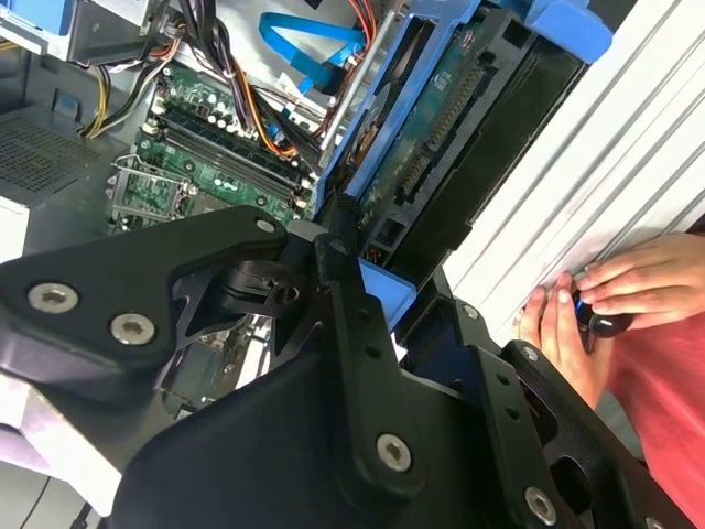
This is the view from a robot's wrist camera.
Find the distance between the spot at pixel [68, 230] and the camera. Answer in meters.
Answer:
0.369 meters
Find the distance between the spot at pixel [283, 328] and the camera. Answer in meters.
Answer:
0.113 meters
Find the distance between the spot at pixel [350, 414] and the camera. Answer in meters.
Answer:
0.068 meters
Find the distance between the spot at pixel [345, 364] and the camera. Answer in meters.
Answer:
0.077 meters
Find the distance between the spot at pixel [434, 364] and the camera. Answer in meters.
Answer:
0.121 meters
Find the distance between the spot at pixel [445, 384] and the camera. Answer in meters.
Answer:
0.109 meters
